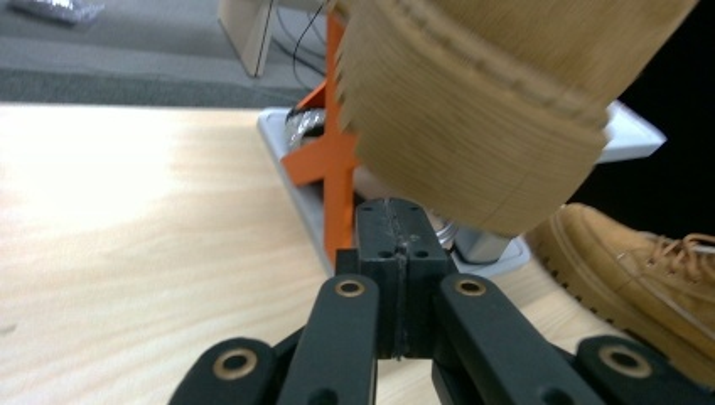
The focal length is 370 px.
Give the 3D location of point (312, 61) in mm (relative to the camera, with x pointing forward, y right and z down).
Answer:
(1949, -237, -753)

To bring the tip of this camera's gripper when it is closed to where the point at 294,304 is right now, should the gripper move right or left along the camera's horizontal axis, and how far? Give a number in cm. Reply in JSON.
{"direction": "left", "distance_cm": 5.6}

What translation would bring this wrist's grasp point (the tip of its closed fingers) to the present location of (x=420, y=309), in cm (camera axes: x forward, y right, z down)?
(-3.2, 0.5, 1.6)

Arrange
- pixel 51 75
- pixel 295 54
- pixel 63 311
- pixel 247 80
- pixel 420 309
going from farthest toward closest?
pixel 295 54
pixel 247 80
pixel 51 75
pixel 63 311
pixel 420 309

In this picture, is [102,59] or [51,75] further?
[102,59]

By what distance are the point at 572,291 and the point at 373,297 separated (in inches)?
15.95

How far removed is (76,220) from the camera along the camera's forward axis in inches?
10.00

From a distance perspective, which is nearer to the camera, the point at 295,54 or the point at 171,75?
the point at 171,75

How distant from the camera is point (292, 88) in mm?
1704

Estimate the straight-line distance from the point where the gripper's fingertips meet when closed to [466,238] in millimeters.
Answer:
251

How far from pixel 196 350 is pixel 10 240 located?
0.450 ft

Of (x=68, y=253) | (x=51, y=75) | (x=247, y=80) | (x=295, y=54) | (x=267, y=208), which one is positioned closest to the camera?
(x=68, y=253)

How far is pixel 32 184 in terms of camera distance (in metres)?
0.260

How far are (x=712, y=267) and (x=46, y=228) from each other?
57.5cm

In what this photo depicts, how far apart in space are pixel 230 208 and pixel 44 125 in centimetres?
16.4

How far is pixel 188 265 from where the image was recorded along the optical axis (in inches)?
10.26

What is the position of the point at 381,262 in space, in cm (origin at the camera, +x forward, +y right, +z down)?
(8.1, 0.5, 1.3)

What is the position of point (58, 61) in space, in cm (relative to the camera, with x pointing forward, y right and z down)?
(126.4, -104.1, -49.2)

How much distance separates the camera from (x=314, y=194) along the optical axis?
1.117 feet

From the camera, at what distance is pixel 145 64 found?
142.7cm

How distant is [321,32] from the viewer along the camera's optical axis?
2.028m

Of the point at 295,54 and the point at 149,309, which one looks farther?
the point at 295,54

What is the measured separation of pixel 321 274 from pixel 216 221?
9.5 centimetres

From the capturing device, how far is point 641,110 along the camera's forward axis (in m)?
0.886

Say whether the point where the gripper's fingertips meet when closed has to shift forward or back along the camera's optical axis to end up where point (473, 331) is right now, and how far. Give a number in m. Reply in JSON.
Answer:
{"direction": "back", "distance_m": 0.054}

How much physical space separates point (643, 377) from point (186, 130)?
379mm

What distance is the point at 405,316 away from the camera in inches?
3.22
